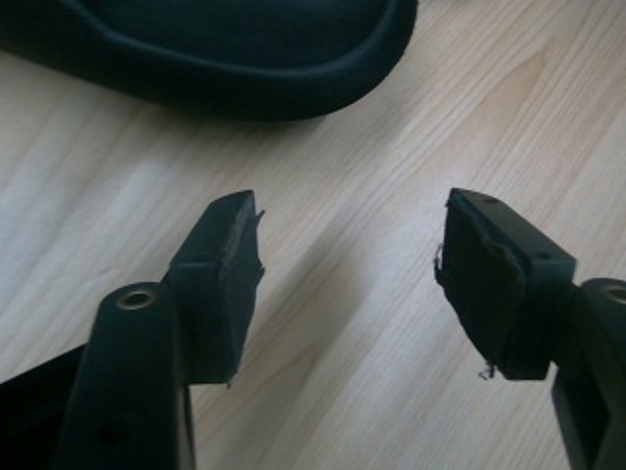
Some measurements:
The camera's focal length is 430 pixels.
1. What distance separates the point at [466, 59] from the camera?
Around 15.8 cm
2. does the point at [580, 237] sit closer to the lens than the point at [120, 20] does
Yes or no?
No
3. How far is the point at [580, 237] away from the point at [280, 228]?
Around 11.0 cm
